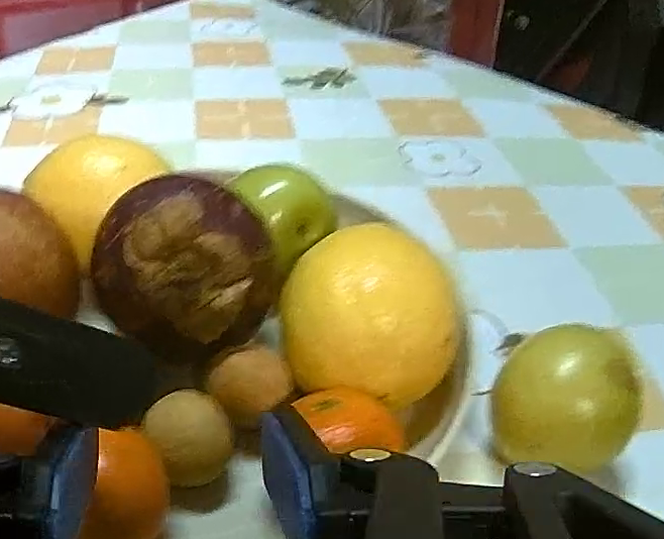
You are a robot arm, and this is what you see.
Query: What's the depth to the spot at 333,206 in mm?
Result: 280
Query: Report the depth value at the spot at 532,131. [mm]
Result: 433
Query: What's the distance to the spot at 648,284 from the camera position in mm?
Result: 313
